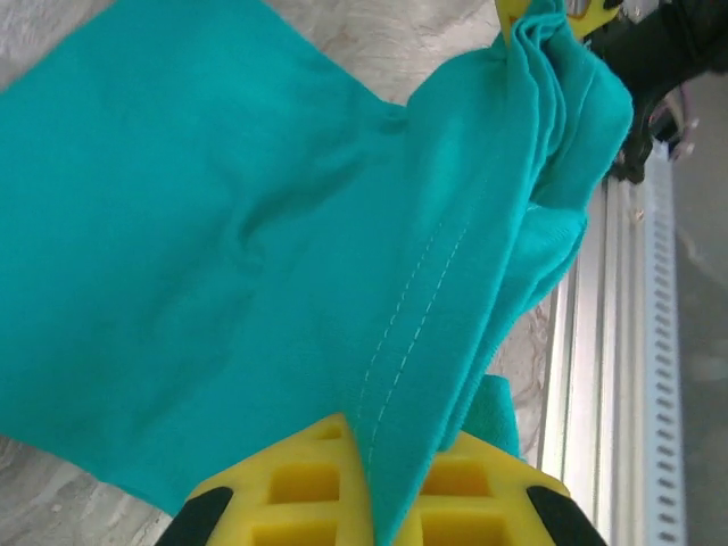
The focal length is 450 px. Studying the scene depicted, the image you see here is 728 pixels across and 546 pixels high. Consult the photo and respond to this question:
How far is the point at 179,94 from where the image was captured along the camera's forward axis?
214 mm

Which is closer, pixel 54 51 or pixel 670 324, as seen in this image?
pixel 54 51

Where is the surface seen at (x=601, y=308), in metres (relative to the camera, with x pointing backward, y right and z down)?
(-0.319, 0.167, 0.025)

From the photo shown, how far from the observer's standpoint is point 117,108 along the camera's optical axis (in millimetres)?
200

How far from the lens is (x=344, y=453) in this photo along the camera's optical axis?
0.07 meters

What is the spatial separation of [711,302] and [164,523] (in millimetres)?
442

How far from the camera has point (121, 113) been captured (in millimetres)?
200

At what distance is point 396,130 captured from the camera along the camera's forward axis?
258mm

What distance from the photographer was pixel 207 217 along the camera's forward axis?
20.5 centimetres

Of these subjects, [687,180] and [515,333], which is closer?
[515,333]

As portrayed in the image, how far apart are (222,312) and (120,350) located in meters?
0.04

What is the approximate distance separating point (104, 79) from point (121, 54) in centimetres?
1.7

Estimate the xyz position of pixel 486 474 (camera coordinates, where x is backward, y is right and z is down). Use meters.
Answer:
(-0.067, 0.018, 0.030)

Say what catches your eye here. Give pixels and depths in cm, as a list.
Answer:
- t-shirt (284, 250): 21.4 cm

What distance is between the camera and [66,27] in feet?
0.67

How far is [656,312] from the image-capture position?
13.70 inches

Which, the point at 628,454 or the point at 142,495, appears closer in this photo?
the point at 142,495

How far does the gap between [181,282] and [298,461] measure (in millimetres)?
143
